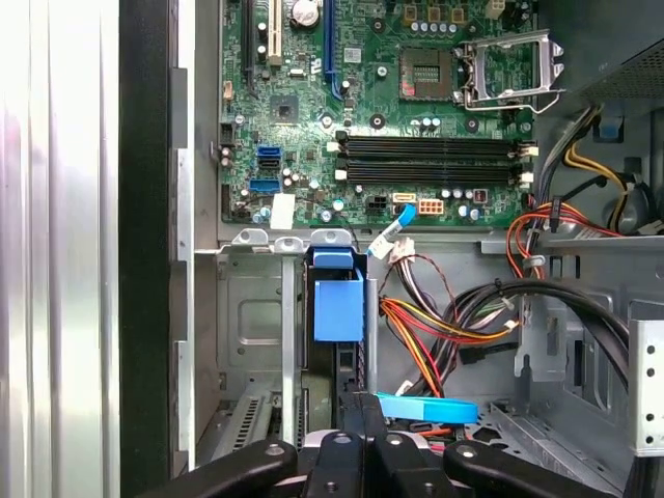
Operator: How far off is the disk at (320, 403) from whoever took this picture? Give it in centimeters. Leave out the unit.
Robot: 18.3
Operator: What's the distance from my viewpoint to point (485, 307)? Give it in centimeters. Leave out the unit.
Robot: 32.4
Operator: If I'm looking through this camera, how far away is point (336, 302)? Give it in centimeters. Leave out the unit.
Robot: 17.8
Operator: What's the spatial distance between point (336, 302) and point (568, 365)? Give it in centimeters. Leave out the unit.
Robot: 26.3
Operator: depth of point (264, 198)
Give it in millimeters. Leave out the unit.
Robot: 315
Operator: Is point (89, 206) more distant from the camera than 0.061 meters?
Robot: Yes
